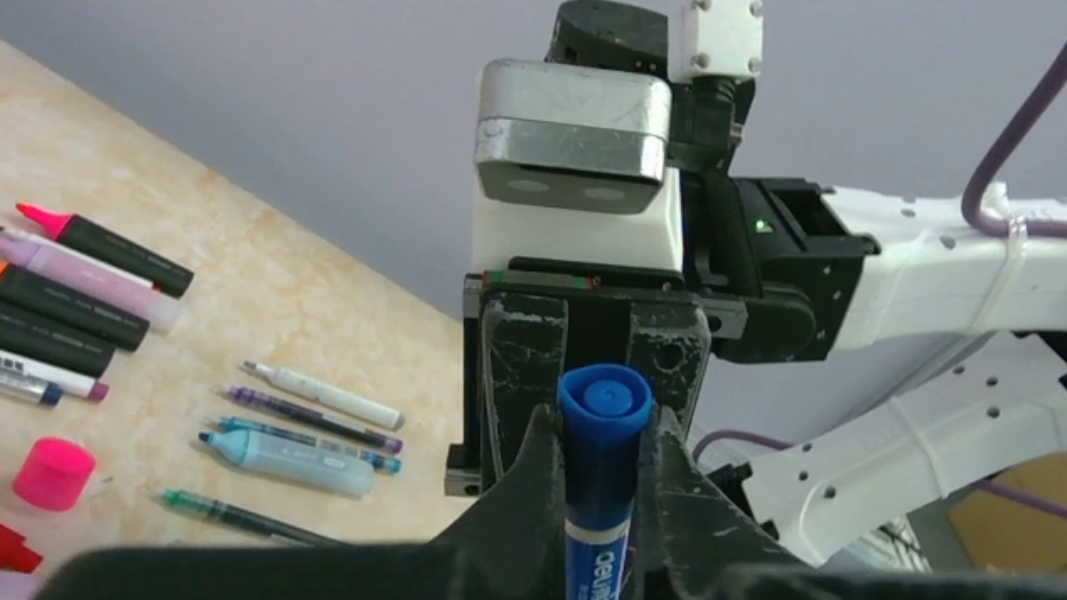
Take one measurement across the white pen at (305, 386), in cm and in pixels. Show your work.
Physical size ≈ 10.9 cm
Edge pixels: (243, 364), (402, 422)
Size in the image = √((402 − 243)² + (422 − 364)²) = 169 px
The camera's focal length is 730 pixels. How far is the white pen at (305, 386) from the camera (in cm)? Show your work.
Depth = focal length × physical size ÷ size in the image = 730 × 10.9 ÷ 169 = 47.1 cm
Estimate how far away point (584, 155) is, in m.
0.16
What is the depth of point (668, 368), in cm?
19.4
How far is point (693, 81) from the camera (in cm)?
18.8
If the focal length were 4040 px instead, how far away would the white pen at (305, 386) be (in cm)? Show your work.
Depth = focal length × physical size ÷ size in the image = 4040 × 10.9 ÷ 169 = 260.6 cm
